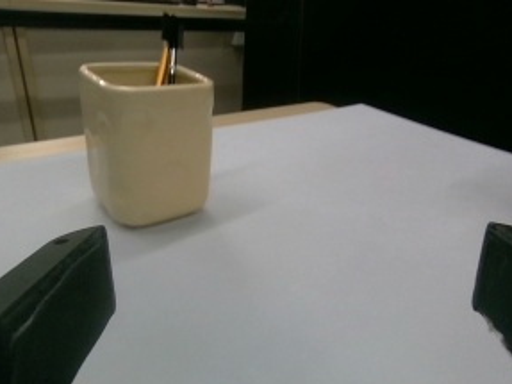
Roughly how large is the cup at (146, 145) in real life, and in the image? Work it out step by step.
Real size ≈ 13.6 cm
Edge pixels: (146, 63), (146, 225)
Size in the image = 225 - 63 = 162 px
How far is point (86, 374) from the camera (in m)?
0.191
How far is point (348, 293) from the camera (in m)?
0.264
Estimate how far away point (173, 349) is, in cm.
21.0
